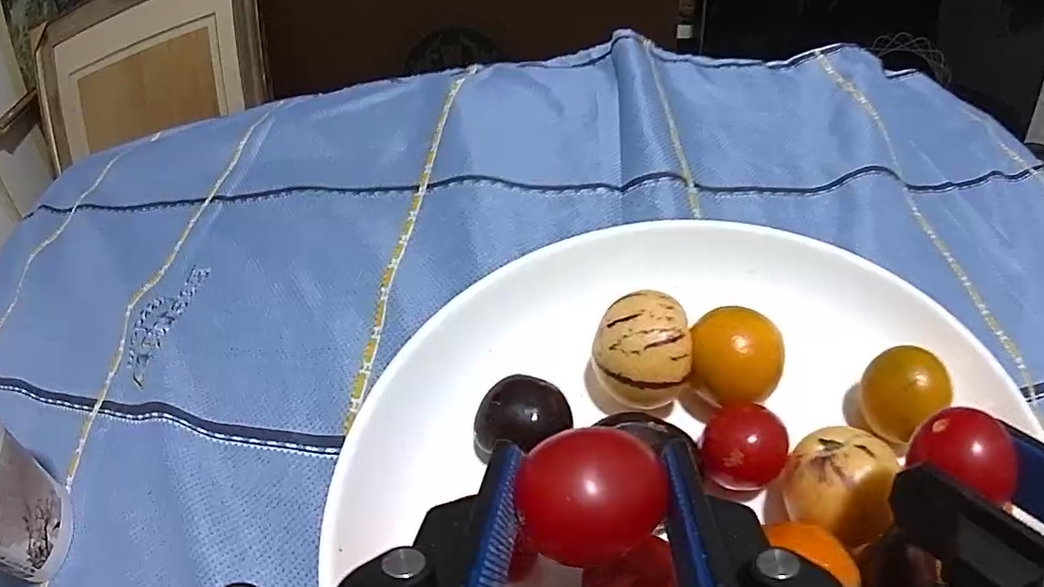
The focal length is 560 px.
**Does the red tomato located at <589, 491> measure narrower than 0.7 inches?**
no

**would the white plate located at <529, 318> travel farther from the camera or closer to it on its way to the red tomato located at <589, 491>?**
closer

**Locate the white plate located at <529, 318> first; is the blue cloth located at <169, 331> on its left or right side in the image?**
left

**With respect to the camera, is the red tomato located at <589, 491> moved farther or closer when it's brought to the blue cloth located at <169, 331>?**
farther

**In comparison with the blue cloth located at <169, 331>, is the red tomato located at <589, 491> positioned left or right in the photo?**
right

